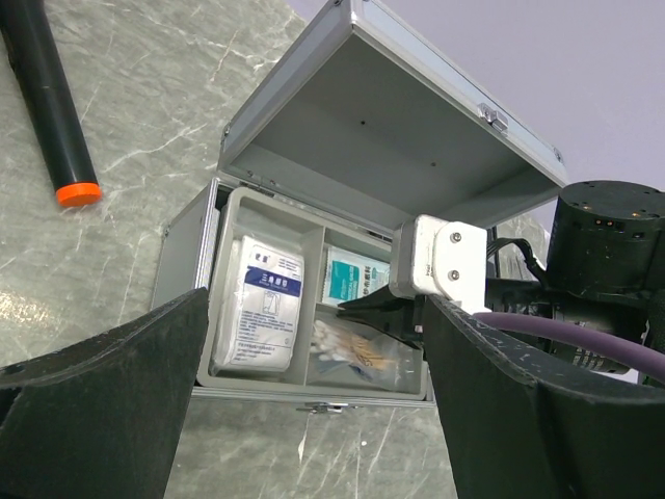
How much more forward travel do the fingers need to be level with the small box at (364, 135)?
about 199 millimeters
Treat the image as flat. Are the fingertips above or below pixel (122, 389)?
above
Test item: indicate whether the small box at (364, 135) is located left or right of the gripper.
right
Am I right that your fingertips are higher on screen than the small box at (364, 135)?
no
